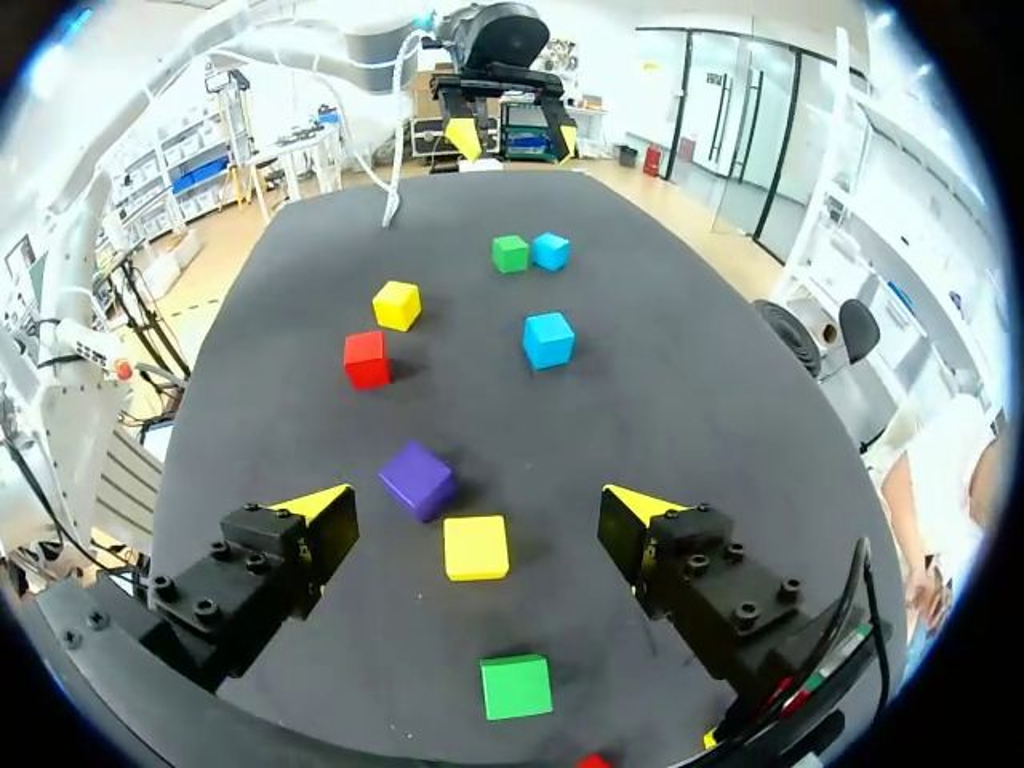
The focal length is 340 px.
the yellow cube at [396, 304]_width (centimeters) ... 4.1
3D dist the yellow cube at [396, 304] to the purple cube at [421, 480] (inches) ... 6.2
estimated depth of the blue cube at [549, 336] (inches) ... 9.8
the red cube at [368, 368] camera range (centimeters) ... 23.4
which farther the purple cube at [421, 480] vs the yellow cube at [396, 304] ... yellow cube
